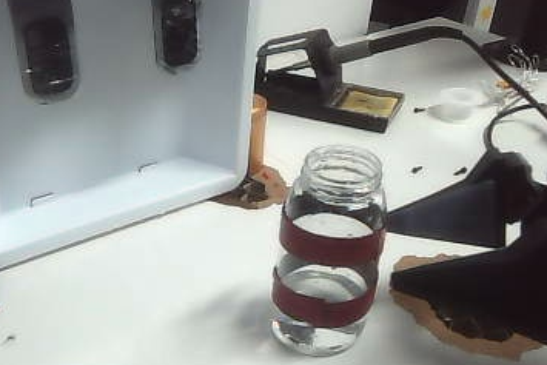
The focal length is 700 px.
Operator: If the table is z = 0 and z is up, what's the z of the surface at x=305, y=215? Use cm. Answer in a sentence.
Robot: Its height is 10.4 cm.
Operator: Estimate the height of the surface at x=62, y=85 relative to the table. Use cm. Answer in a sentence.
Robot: It's 13.9 cm up.
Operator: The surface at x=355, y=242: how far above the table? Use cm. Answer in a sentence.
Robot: Its height is 9.3 cm.
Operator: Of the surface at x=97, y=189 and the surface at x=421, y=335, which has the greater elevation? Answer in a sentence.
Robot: It's the surface at x=97, y=189.
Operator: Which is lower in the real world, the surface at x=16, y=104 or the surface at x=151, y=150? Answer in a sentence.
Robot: It's the surface at x=151, y=150.
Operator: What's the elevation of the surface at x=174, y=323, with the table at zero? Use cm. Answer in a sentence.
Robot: It's 0.0 cm up.
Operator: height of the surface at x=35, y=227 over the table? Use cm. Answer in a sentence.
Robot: It's 2.1 cm up.
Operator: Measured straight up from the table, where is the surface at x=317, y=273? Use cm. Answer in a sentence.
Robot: It's 6.9 cm up.
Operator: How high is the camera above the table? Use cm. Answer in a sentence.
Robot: The camera is at 33.1 cm.
